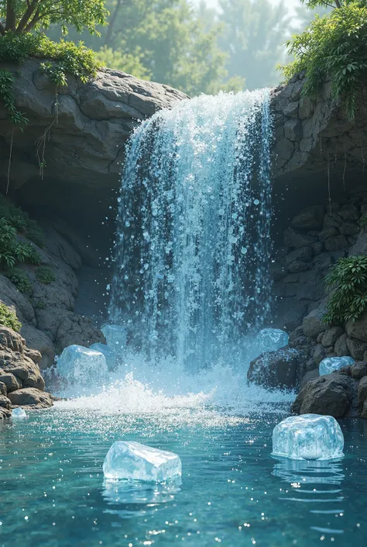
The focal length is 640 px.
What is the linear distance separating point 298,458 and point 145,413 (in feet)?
13.4

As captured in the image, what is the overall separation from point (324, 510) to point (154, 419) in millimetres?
4942

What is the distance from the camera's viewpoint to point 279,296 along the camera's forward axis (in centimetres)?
1739

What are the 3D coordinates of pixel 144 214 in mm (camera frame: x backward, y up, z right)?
(-17562, 1623, -1078)

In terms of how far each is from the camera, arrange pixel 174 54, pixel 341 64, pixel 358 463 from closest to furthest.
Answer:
pixel 358 463, pixel 341 64, pixel 174 54

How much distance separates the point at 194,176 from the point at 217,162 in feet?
2.26

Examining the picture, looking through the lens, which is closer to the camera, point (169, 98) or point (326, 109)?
point (326, 109)

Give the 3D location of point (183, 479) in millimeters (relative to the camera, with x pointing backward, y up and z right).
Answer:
(-5363, -1734, -3)

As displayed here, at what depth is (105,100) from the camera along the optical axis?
631 inches

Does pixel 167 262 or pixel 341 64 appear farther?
pixel 167 262

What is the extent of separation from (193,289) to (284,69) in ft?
19.4

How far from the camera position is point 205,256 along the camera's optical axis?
16.8m

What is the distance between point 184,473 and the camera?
560cm

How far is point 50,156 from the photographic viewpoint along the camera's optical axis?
17141 millimetres

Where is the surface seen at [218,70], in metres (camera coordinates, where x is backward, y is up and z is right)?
(-37.59, 11.93, 2.08)

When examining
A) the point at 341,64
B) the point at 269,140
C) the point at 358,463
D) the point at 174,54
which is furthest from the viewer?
the point at 174,54

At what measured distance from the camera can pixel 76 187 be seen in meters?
19.0

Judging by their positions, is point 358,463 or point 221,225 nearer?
point 358,463

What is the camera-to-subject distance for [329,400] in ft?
30.9

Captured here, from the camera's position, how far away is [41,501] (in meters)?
4.73

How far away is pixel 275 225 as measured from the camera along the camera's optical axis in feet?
60.7

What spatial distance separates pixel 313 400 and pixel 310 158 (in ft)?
24.0

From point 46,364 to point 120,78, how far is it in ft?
25.9
